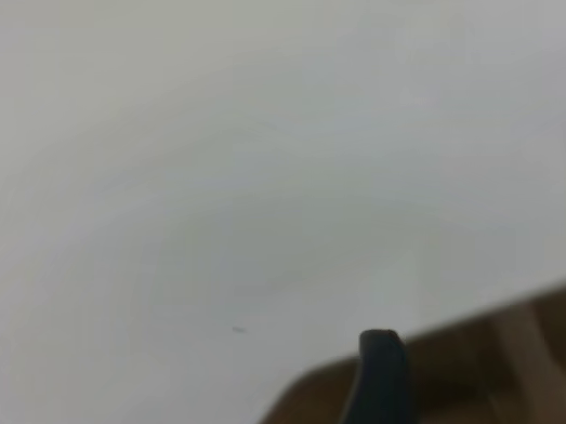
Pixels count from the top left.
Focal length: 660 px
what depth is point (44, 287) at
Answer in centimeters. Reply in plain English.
The distance from the camera to point (44, 287) is 39.1 cm.

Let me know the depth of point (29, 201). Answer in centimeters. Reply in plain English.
The distance from the camera to point (29, 201) is 41.2 cm.

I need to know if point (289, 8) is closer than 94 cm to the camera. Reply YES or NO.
YES

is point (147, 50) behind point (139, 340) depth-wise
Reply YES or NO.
YES

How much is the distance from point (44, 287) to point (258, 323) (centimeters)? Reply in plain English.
The real-world distance between point (44, 287) and point (258, 323) is approximately 12.6 cm.

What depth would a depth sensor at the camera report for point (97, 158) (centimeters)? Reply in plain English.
The estimated depth of point (97, 158) from the camera is 41.7 cm.

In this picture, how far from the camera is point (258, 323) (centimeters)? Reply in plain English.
Along the camera's viewing axis, point (258, 323) is 37.6 cm out.

